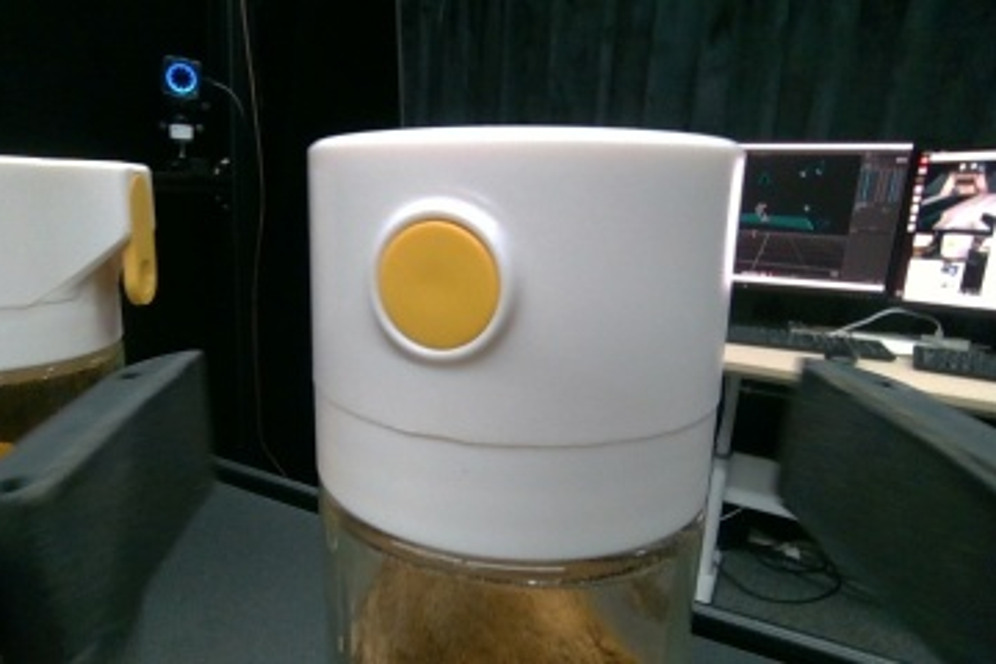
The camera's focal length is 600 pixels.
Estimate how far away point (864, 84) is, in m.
1.420
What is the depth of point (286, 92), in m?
1.307
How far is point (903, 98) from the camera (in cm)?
138.6
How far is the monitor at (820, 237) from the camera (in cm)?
139.6
